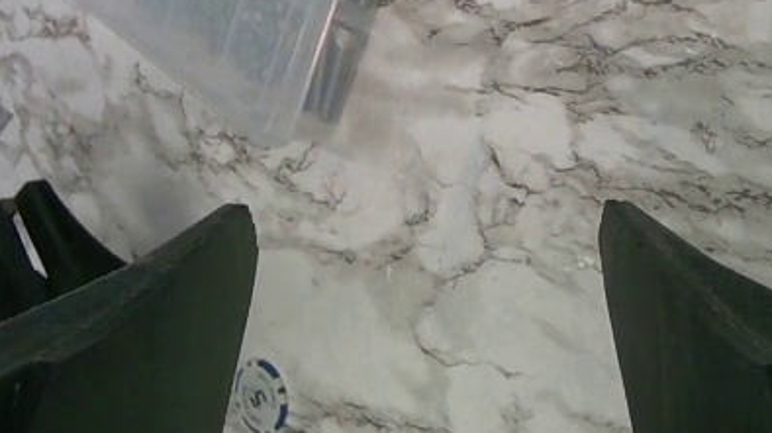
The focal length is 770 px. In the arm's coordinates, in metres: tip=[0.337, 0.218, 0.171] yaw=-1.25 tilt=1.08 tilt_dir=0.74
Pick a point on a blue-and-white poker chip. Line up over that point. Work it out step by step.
Blue-and-white poker chip: pixel (259, 392)
Going straight down, the gripper lands at: (703, 193)
Offset right in the image ≈ -0.245 m
Offset up in the image ≈ -0.109 m
Image right, in the arm's axes = (cos(yaw), sin(yaw)) = (cos(-1.25), sin(-1.25)) = (0.315, -0.949)
Image up, in the arm's axes = (-sin(yaw), cos(yaw)) = (0.949, 0.315)
Move = offset right · image right + offset up · image up = -0.245 · (0.315, -0.949) + (-0.109) · (0.949, 0.315) = (-0.181, 0.198) m
Goal = tip + move = (0.337, 0.218) + (-0.181, 0.198) = (0.156, 0.416) m
Distance to move = √((-0.181)² + 0.198²) = 0.268 m
Lined up already (within 0.02 m)? 0.268 ≥ 0.02, so no
